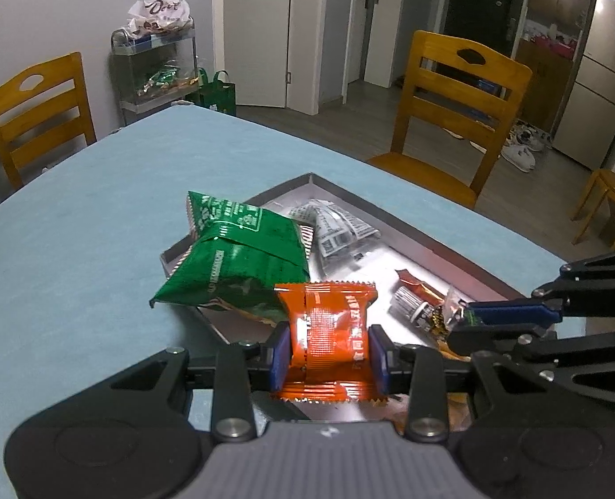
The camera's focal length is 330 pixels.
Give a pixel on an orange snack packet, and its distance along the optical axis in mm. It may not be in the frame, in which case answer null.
<327, 315>, 152 mm
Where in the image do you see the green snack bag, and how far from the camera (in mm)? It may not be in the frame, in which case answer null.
<238, 262>, 211 mm
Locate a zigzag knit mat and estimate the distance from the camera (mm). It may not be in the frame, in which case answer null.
null
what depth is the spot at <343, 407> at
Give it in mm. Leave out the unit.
216
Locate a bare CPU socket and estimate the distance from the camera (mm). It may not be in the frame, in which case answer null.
null
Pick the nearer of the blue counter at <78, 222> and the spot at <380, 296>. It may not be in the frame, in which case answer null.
spot at <380, 296>
